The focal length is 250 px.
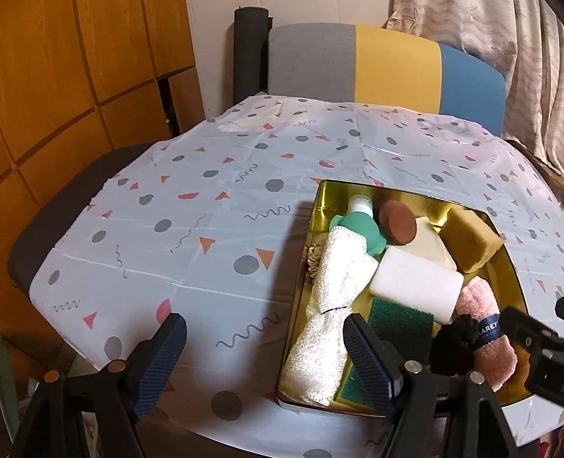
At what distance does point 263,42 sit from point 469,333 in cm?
125.0

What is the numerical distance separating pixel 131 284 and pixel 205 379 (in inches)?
6.50

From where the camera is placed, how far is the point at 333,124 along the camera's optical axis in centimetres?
61.7

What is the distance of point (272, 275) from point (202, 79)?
1453 millimetres

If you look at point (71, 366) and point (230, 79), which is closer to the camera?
point (71, 366)

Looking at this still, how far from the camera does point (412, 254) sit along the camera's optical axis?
0.246 metres

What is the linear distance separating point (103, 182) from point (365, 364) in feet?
2.177

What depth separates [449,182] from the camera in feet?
1.455

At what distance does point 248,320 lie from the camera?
0.242m

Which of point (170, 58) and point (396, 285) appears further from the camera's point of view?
point (170, 58)

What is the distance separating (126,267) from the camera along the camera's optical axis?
0.296 m

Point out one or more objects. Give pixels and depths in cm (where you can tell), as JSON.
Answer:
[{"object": "tin", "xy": [302, 289]}, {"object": "tablecloth", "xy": [189, 217], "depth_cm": 36.9}]

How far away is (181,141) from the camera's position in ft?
2.000

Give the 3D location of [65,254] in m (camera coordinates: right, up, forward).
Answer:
(-0.393, -0.038, 0.320)

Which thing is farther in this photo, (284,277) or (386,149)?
(386,149)

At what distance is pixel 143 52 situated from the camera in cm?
75.5

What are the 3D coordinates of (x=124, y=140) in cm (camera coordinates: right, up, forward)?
(-62.9, 37.9, 81.7)

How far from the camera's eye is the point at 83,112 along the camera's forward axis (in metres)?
0.569
